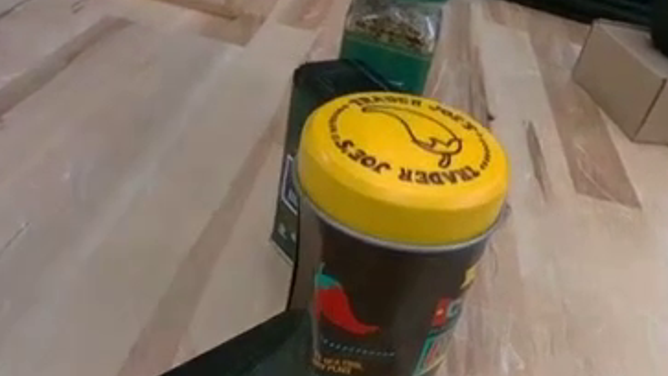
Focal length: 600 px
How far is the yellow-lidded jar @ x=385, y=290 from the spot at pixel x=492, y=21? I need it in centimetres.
48.3 centimetres.
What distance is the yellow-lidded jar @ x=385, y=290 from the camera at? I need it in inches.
5.2 inches.
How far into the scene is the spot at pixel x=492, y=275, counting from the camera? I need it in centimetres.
27.0 centimetres.
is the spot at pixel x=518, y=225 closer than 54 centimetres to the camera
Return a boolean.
True
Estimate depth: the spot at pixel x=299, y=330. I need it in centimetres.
9.7 centimetres.
